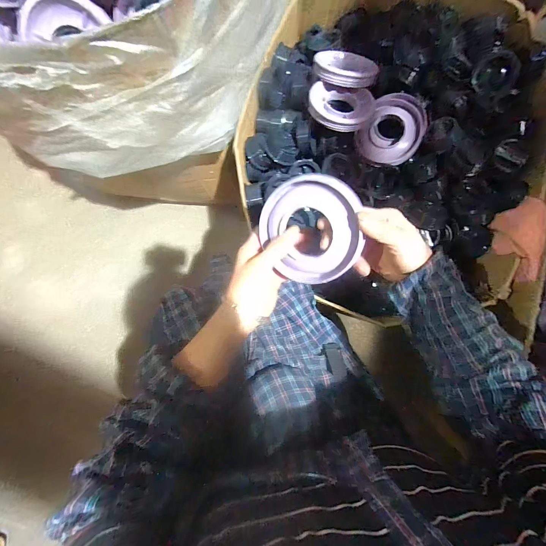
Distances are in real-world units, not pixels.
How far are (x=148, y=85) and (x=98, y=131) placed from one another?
0.10 m

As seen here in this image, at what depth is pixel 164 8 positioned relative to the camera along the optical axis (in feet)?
0.99

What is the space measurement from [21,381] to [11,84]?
1129mm

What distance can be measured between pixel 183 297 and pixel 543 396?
0.43 m

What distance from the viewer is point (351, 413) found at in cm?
40.2

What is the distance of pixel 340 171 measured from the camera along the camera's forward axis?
1.917 feet

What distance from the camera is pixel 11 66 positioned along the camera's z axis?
310mm

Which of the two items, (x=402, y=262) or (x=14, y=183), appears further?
(x=14, y=183)

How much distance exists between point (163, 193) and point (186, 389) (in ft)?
2.86

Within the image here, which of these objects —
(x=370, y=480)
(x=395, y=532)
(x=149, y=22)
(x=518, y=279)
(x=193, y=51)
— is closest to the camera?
(x=395, y=532)

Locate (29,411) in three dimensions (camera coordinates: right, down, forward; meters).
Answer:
(-0.883, 0.501, 1.022)

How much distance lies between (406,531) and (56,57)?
1.748 ft

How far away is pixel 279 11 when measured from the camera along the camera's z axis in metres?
0.50

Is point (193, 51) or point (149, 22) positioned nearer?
point (149, 22)

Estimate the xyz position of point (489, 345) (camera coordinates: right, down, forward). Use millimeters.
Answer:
(250, 84, 325)

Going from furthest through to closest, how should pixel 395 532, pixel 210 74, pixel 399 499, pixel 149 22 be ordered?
pixel 210 74
pixel 149 22
pixel 399 499
pixel 395 532

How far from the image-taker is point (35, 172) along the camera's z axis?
2.818 feet

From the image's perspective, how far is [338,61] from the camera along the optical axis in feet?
1.85

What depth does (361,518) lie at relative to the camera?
0.701 ft

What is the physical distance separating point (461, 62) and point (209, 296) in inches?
25.96

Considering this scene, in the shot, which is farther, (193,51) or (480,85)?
(480,85)

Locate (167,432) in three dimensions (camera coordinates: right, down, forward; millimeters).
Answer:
(-107, 163, 287)

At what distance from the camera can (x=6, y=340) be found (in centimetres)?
101.1
